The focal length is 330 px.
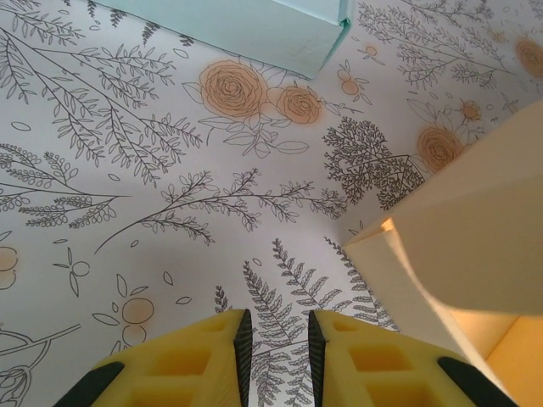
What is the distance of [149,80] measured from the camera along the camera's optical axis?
0.179m

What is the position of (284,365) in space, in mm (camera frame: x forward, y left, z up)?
(154, -5, -76)

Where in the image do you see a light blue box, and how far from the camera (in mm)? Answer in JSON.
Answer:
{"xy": [254, 25], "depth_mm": 181}

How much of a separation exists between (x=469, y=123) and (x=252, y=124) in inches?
6.71

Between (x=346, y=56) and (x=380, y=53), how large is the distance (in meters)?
0.031

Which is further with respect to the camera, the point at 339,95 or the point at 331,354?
the point at 339,95

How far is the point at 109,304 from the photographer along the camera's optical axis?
14.1 cm

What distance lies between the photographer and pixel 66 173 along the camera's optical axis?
0.498ft

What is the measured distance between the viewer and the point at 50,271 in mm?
138

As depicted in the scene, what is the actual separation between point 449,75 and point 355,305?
0.657 feet

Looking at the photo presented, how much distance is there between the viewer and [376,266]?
0.536 feet

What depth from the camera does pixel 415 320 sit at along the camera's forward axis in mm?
159

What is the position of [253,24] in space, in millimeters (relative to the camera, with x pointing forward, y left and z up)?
(180, 12, 99)

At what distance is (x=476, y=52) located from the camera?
0.912 ft

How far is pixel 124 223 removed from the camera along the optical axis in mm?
152

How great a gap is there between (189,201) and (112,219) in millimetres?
36

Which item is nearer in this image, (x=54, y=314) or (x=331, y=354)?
(x=331, y=354)

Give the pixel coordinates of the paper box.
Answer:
(475, 220)

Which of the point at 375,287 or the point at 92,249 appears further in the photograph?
the point at 375,287
